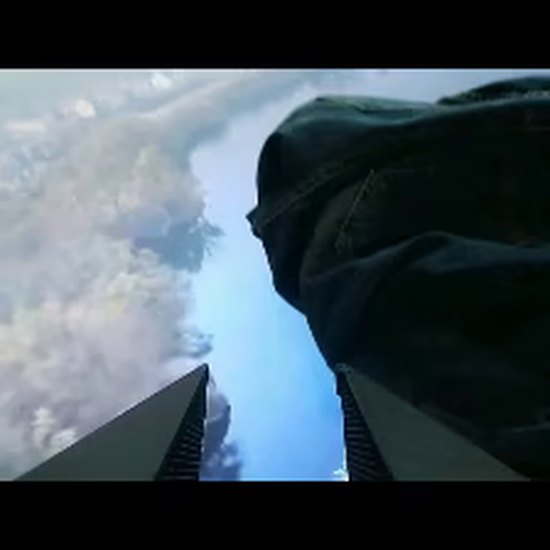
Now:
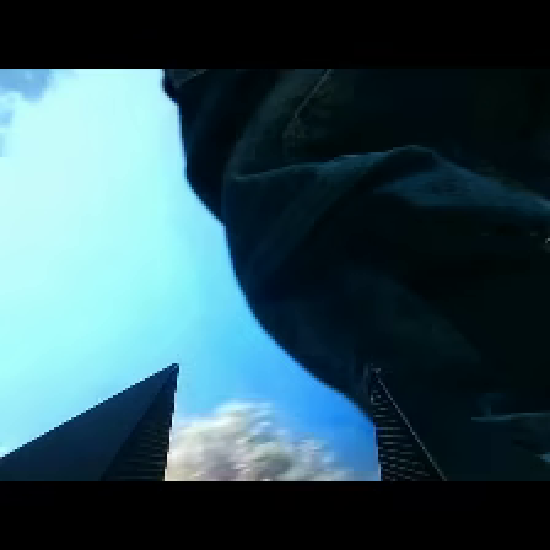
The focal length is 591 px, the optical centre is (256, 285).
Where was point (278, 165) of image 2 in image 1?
[334, 267]
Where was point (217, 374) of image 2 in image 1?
[325, 436]
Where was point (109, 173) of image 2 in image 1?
[225, 299]
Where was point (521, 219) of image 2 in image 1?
[532, 268]
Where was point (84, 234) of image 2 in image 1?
[213, 345]
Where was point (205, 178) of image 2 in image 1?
[289, 288]
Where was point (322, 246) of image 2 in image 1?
[376, 318]
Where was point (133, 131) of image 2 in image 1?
[239, 267]
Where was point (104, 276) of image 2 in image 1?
[230, 373]
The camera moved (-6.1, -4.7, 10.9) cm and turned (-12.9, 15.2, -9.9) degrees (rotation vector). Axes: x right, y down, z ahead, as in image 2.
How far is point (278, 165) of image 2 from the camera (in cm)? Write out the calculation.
Match in image 1: (334, 267)
Lens distortion: small
Without the rotation = (334, 267) rotated by (12.9, -15.2, 9.9) degrees = (190, 131)
Disparity in x = 190 - 278 = -88 px
Pixels from centre = 190 - 256 = -66 px
Depth = (focal length * move right - pixels from centre * move ahead) / disparity = (591 * (-6.1) - (-66) * 10.9) / (-88) = (-3605.1 - (-719.4)) / (-88) = -2885.7 / (-88) = 32.8 cm
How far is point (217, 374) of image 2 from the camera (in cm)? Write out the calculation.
Match in image 1: (325, 436)
Lens distortion: small
Without the rotation = (325, 436) rotated by (12.9, -15.2, 9.9) degrees = (153, 296)
Disparity in y = 296 - 374 = -78 px
Pixels from centre = 296 - 285 = 11 px
Depth = (focal length * move down - pixels from centre * move ahead) / disparity = (591 * (-4.7) - 11 * 10.9) / (-78) = (-2777.7 - 119.9) / (-78) = -2897.6 / (-78) = 37.1 cm
